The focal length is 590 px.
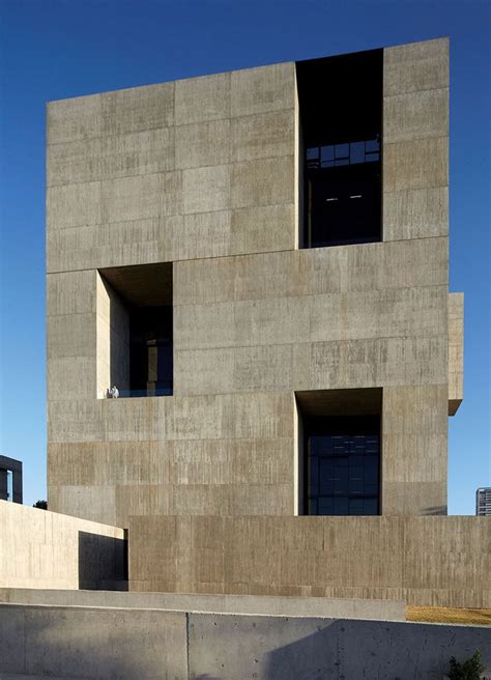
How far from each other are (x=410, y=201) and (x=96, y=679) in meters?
20.4

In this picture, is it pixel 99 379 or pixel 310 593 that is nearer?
pixel 310 593

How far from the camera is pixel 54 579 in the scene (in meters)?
18.9

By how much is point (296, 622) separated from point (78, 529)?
14.2 meters

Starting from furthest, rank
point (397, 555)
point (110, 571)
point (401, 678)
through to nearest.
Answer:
point (110, 571)
point (397, 555)
point (401, 678)

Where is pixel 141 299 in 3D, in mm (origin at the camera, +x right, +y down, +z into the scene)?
(-5310, -2087, 30219)

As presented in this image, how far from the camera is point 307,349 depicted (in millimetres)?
24156

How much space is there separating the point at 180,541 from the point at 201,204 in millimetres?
13952

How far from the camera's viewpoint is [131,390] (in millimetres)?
29359

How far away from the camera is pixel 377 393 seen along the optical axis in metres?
24.2

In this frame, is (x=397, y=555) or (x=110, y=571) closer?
(x=397, y=555)

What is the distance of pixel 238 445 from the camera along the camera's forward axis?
958 inches

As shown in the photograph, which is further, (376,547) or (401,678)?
(376,547)

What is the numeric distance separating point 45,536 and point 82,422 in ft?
26.7

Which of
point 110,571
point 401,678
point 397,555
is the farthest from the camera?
point 110,571

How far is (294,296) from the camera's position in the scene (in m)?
24.5

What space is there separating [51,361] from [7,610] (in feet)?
58.8

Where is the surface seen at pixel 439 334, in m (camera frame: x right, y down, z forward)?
(7.57, -0.22, 23.09)

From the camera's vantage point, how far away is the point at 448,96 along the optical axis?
2391 centimetres

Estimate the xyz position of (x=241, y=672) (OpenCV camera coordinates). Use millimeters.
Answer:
(-55, 5008, 8938)

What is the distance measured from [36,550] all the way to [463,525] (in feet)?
43.5

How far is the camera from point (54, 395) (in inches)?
1048

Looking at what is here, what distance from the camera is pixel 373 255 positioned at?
2403cm
